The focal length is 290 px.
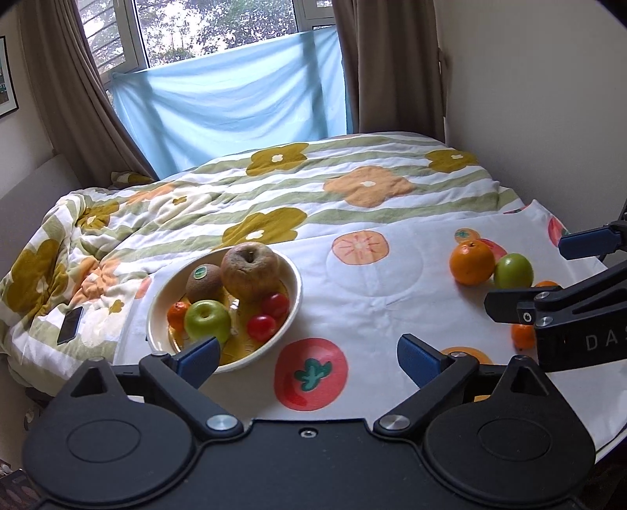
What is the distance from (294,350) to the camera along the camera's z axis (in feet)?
1.020

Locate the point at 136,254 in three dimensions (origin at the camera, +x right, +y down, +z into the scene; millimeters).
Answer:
(-591, -61, 880)

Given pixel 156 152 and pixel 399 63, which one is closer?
pixel 399 63

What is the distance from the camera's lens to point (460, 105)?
112.9cm

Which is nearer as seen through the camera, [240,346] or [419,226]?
[240,346]

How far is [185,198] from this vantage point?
1067 millimetres

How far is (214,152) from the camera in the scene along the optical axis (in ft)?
5.071

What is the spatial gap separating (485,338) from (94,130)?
6.337 ft

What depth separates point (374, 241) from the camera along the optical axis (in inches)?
16.84

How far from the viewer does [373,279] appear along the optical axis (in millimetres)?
373

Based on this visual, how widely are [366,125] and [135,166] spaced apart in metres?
1.362

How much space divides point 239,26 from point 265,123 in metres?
0.623

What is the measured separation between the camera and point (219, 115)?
1.419 meters

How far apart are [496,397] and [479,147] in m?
1.431

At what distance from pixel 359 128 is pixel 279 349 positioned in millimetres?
1463

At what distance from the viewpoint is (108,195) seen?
120.9cm

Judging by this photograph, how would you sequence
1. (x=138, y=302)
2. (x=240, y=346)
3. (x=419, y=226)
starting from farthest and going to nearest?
(x=419, y=226) > (x=138, y=302) > (x=240, y=346)

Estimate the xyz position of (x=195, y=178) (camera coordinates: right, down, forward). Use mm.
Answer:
(-504, -419, 1191)

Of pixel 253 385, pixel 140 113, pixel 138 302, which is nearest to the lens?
pixel 253 385

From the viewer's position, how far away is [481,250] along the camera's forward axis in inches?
12.26

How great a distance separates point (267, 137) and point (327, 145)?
0.519 metres

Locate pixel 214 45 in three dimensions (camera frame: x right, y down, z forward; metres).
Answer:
(-0.513, -1.237, 1.175)

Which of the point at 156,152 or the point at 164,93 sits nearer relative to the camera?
the point at 164,93
